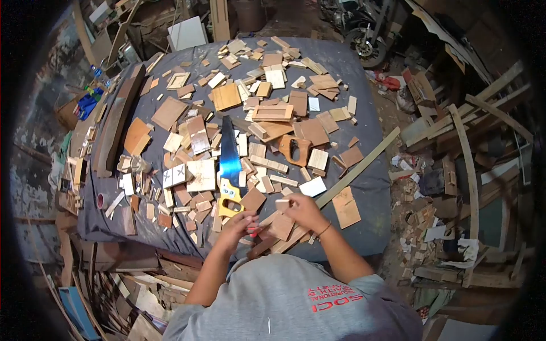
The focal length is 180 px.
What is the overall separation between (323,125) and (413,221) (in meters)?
1.553

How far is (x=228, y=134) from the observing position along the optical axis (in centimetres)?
65.4

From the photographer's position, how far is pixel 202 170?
0.610 metres

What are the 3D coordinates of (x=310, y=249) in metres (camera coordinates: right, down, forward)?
(0.120, 0.277, 0.600)

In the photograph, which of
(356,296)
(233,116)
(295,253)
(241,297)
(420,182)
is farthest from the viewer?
(420,182)

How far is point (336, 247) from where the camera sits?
1.331ft

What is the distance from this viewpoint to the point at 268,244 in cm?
56.7

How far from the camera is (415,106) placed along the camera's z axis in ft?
4.615

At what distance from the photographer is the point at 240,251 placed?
579 mm

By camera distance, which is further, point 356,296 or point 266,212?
point 266,212

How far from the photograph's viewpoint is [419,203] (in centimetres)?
131.2

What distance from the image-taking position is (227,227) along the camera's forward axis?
0.426m

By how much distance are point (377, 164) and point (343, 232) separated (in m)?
0.318

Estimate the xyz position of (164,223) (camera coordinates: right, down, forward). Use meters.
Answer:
(-0.459, 0.195, 0.579)

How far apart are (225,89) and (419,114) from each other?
2003mm

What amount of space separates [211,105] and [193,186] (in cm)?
37.1

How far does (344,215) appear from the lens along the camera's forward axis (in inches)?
24.11

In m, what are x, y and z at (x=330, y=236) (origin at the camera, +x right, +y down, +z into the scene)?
(0.132, 0.157, 0.411)

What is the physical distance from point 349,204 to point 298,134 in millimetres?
330

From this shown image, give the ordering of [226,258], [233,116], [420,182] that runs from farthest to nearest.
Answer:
[420,182], [233,116], [226,258]

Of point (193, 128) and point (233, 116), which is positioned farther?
point (193, 128)

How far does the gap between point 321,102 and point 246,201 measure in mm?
530

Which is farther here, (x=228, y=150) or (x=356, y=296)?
(x=228, y=150)
